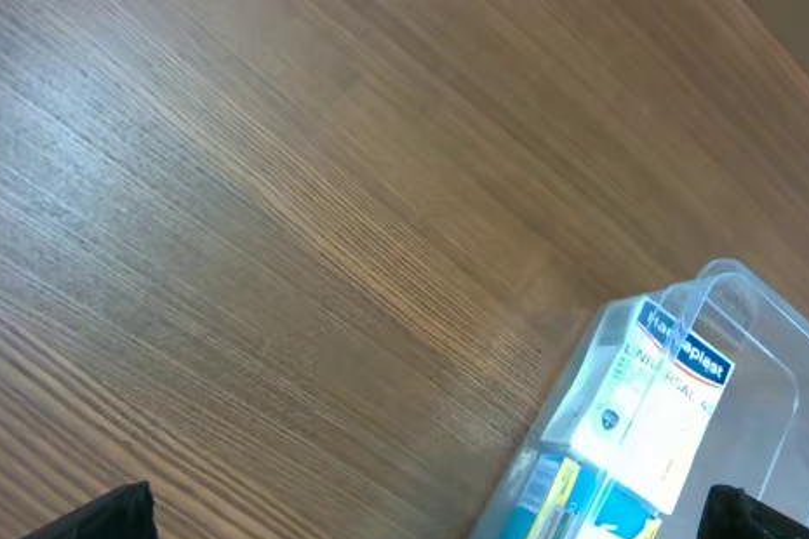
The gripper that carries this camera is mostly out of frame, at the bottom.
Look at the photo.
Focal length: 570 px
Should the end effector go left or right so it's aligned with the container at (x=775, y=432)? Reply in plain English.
right
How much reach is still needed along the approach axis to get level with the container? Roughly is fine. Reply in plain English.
The container: 22 centimetres.
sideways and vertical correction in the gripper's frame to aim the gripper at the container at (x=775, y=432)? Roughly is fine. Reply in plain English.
You'd move 22 centimetres right and 16 centimetres down.
